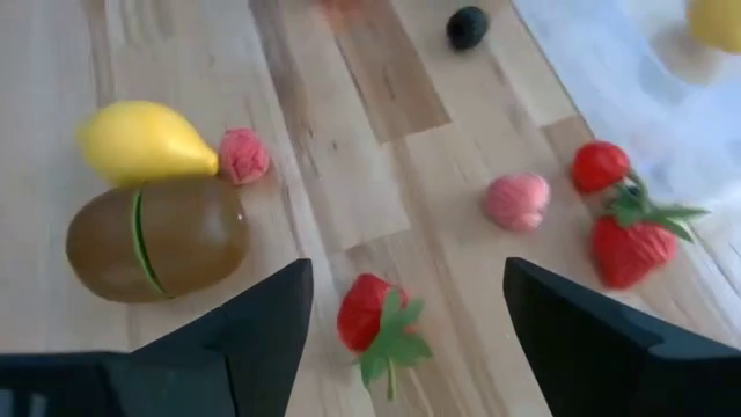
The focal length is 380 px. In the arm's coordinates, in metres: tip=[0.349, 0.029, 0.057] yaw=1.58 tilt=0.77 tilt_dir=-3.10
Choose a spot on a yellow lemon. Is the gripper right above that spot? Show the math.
Yellow lemon: pixel (142, 145)
Spot straight below the gripper: (405, 302)
Gap right in the image ≈ -0.112 m
Gap up in the image ≈ 0.063 m
Image right, in the arm's axes = (cos(yaw), sin(yaw)) = (cos(1.58), sin(1.58)) = (-0.009, 1.000)
Image up, in the arm's axes = (-sin(yaw), cos(yaw)) = (-1.000, -0.009)
Move = gap right * image right + gap up * image up = -0.112 * (-0.009, 1.000) + 0.063 * (-1.000, -0.009) = (-0.062, -0.113) m
Target = tip + move = (0.349, 0.029) + (-0.062, -0.113) = (0.287, -0.084) m
Distance to move = sqrt((-0.062)^2 + (-0.113)^2) = 0.129 m
Lined up (within 0.02 m)? 0.129 >= 0.02, so no
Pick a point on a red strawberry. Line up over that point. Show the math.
Red strawberry: pixel (600, 168)
Spot straight below the gripper: (405, 302)
Gap right in the image ≈ 0.097 m
Gap up in the image ≈ 0.066 m
Image right, in the arm's axes = (cos(yaw), sin(yaw)) = (cos(1.58), sin(1.58)) = (-0.009, 1.000)
Image up, in the arm's axes = (-sin(yaw), cos(yaw)) = (-1.000, -0.009)
Move = gap right * image right + gap up * image up = 0.097 * (-0.009, 1.000) + 0.066 * (-1.000, -0.009) = (-0.067, 0.096) m
Target = tip + move = (0.349, 0.029) + (-0.067, 0.096) = (0.282, 0.125) m
Distance to move = sqrt((-0.067)^2 + 0.096^2) = 0.117 m
Lined up already (within 0.02 m)? 0.117 >= 0.02, so no
